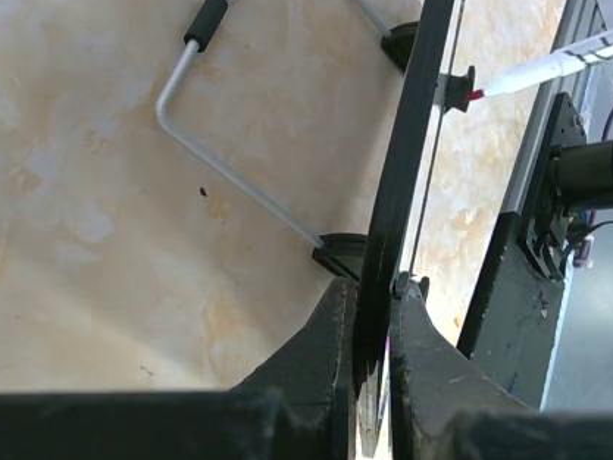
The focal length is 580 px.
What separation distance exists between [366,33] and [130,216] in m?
0.20

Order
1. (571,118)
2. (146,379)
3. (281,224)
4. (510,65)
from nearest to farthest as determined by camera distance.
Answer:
(146,379) → (281,224) → (510,65) → (571,118)

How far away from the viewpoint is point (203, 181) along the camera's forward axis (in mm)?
257

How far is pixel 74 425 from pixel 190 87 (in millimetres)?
231

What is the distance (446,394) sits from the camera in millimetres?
76

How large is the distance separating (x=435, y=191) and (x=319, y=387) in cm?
32.7

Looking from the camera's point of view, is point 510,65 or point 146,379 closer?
point 146,379

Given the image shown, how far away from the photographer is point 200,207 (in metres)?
0.26

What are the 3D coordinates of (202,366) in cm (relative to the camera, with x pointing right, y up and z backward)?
(-4.4, -5.8, -25.0)

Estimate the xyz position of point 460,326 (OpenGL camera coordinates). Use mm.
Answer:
(111, -70, -406)

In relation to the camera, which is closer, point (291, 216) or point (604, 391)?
point (291, 216)

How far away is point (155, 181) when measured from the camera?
24.0 centimetres

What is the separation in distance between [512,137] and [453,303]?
178 millimetres

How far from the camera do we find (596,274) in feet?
2.00

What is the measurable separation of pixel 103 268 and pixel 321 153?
13.4cm

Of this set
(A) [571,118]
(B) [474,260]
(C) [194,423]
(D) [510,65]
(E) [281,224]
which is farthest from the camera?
(A) [571,118]

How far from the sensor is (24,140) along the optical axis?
206 millimetres

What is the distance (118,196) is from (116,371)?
0.07 metres

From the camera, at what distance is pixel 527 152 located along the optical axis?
50.1 cm

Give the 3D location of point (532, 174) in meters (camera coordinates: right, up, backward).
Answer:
(0.202, 0.050, -0.494)

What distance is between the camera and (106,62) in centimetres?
22.8

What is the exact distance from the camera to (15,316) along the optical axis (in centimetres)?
20.0
